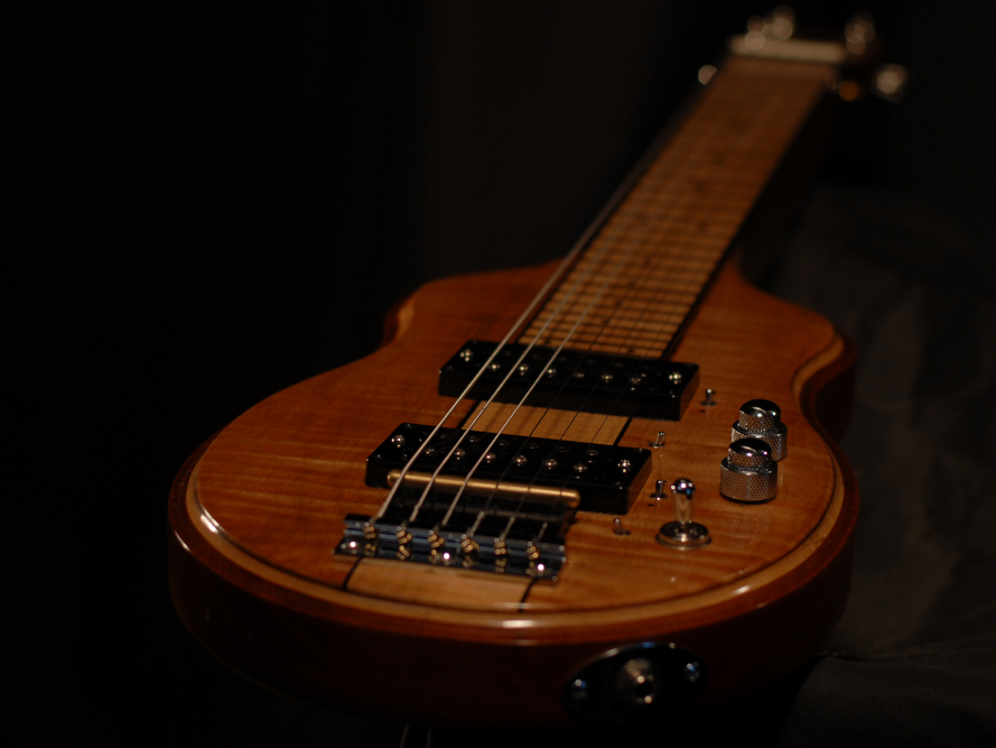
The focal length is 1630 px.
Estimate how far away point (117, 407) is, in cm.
63.8
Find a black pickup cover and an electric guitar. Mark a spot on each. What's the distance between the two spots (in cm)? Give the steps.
Black pickup cover: at (569, 458), depth ≈ 51.6 cm
Electric guitar: at (556, 464), depth ≈ 51.2 cm
Difference across the image ≈ 0.5 cm
Depth difference = 51.6 − 51.2 = 0.4 cm
Distance = √(difference across the image² + depth difference²) = √(0.5² + 0.4²) = 0.6 cm
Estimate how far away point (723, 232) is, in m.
0.744
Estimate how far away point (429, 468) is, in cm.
50.6
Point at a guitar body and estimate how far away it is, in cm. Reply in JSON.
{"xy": [517, 618], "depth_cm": 44.2}
